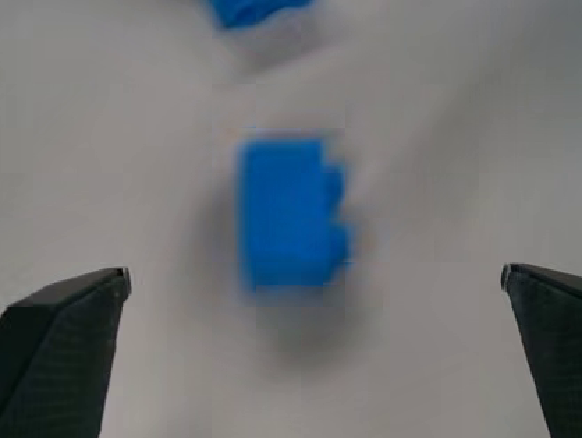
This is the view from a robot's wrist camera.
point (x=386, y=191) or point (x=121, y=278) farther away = point (x=386, y=191)
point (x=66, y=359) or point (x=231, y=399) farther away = point (x=231, y=399)
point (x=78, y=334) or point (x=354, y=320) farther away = point (x=354, y=320)
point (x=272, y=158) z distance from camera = 0.130 m
